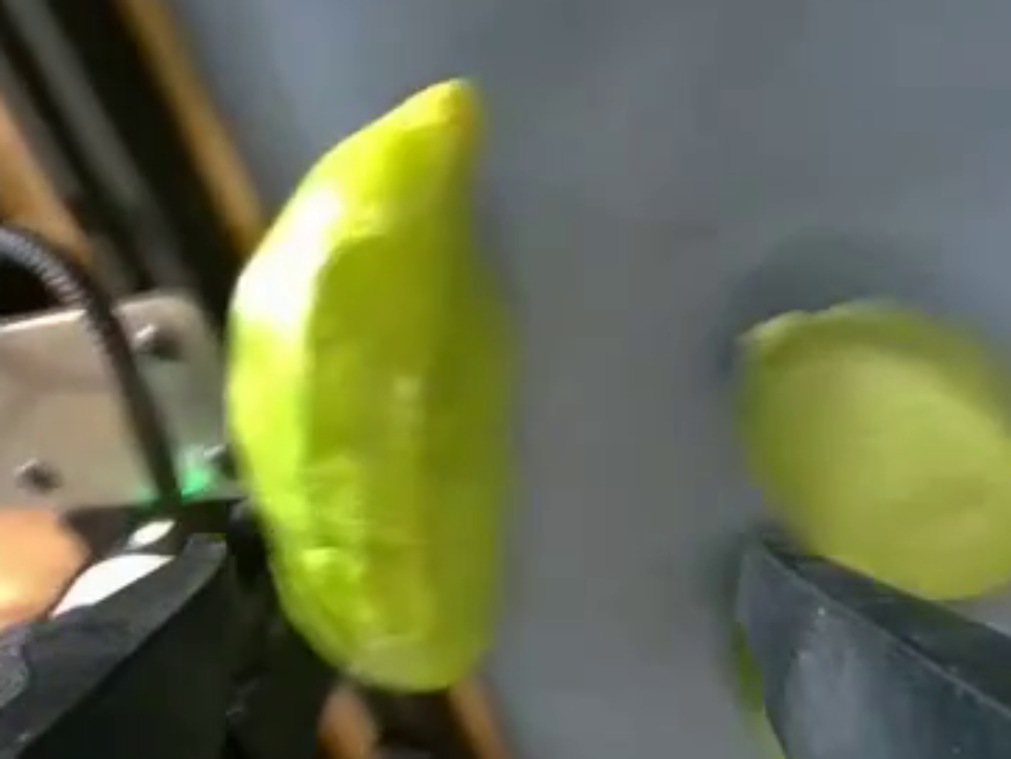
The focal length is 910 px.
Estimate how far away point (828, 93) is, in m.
0.138
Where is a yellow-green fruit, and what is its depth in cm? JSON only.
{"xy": [917, 478], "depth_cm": 15.2}
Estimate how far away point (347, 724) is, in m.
0.275
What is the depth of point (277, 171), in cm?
17.4
